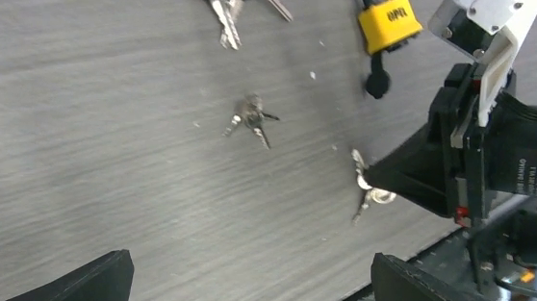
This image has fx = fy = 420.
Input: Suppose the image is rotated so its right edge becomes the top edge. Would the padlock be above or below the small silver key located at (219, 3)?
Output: above
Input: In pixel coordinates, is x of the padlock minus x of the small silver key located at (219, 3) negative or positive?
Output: positive
